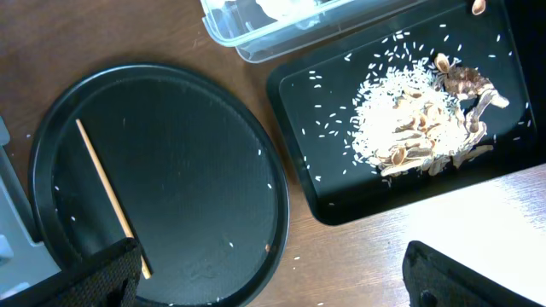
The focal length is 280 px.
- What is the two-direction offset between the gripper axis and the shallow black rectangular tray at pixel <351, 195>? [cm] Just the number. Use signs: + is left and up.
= [-9.7, -11.6]
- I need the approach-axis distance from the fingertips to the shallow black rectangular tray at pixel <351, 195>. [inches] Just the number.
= 8.4
